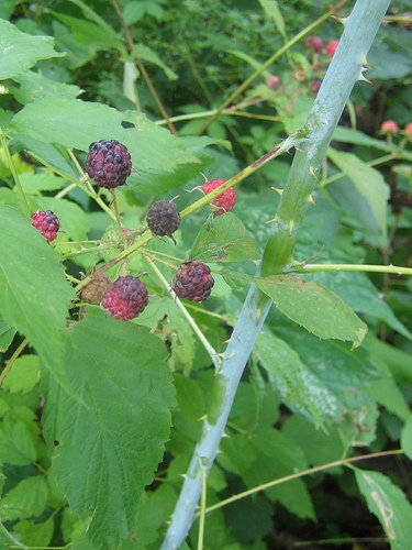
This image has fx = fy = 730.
> For a two-finger grasp, how wide is the berry cluster at <160, 223> (millimetres)? Reply in plain English.
Around 42 mm, I'd say.
> distance from camera to the large green leaf at <102, 127> (millimetres)? Reply in plain English.
192 mm or so.
